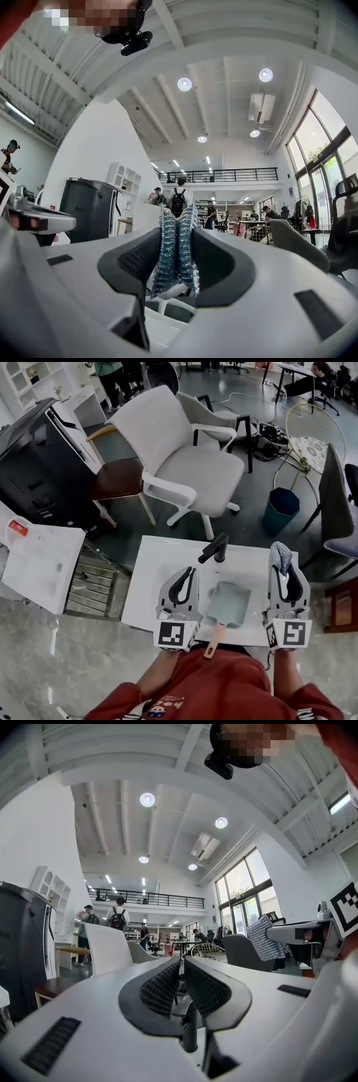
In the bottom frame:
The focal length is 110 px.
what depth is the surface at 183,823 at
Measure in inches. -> The surface at 183,823 sits about 165 in away.
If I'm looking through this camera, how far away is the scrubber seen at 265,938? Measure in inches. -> Roughly 7 in from the viewpoint.
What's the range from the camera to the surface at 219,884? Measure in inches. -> Maybe 239 in.
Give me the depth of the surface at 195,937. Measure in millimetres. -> 3616 mm or so.
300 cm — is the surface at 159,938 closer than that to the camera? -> No
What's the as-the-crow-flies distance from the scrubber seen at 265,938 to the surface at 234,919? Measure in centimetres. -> That's roughly 537 cm.
